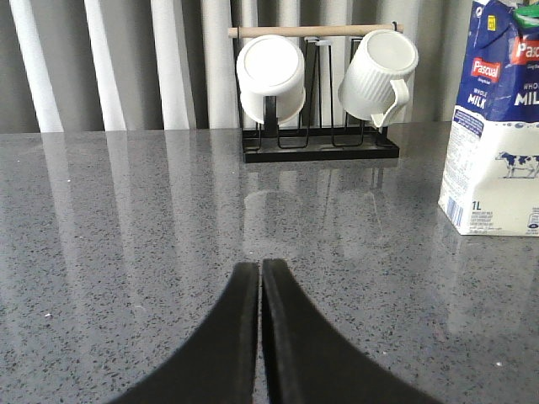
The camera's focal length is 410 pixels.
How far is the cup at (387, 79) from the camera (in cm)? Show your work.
Actual span ≈ 8.5 cm
Edge pixels: (350, 62), (408, 89)
Apparent span = √((408 − 350)² + (89 − 62)²) = 64 px
Depth = focal length × actual span / apparent span = 410 × 8.5 / 64 = 54.5 cm
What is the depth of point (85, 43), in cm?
73.2
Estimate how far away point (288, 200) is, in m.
0.461
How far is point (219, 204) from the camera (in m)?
0.455
